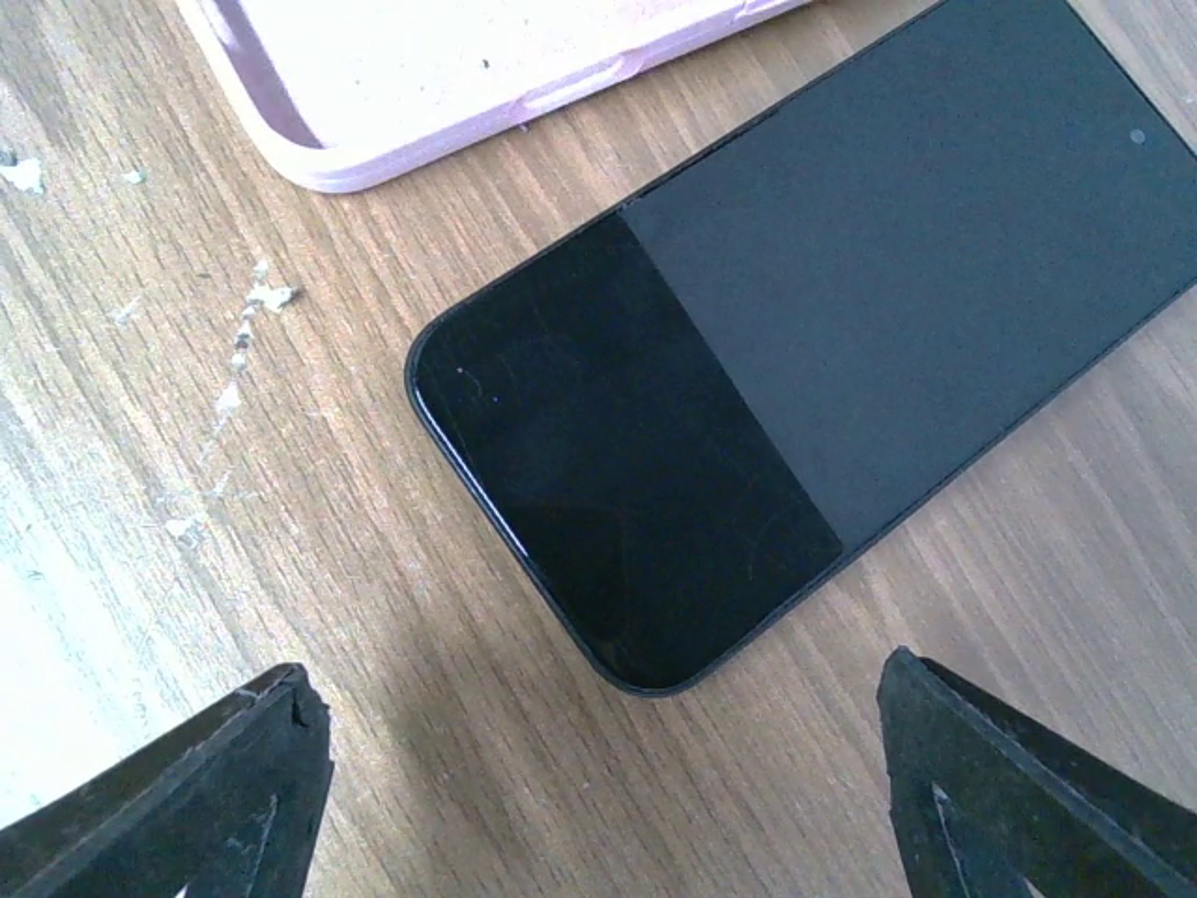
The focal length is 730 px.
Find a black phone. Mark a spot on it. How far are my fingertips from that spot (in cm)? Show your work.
Where the fingertips would meet: at (605, 703), depth ~ 9.6 cm
Black phone: at (696, 403), depth ~ 12.0 cm
Ahead = object depth - fingertip depth = 12.0 - 9.6 = 2.4 cm
Right of the fingertips ~ 1.5 cm
Down from the fingertips ~ -4.1 cm
Straight-line distance = sqrt(ahead**2 + right**2 + down**2) = sqrt(2.4**2 + 1.5**2 + (-4.1)**2) = 5.0 cm
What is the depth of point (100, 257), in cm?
11.9
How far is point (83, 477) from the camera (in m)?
0.113
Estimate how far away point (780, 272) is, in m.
0.125
